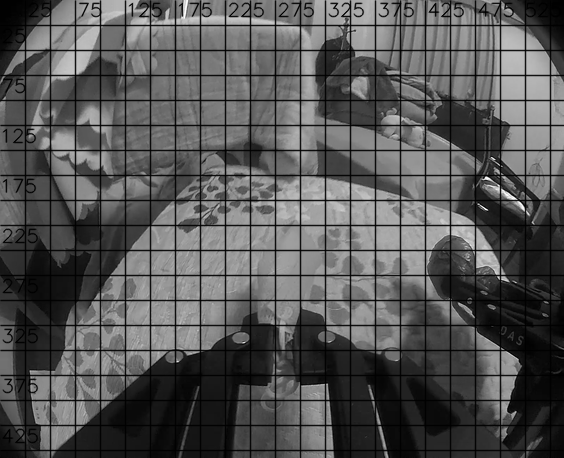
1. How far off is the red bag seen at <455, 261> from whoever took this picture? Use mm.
143
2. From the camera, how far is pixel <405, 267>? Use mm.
231
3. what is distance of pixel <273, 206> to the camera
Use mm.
294
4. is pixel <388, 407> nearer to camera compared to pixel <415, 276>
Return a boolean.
True
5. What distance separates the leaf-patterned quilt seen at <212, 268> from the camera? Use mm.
207
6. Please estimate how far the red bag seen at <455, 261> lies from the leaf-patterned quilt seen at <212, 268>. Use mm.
230
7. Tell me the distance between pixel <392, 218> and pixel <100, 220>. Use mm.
1421
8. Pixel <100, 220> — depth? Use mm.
957
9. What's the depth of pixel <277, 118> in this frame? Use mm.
332
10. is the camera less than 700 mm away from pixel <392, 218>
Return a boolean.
True
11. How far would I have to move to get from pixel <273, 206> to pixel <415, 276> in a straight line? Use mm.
206
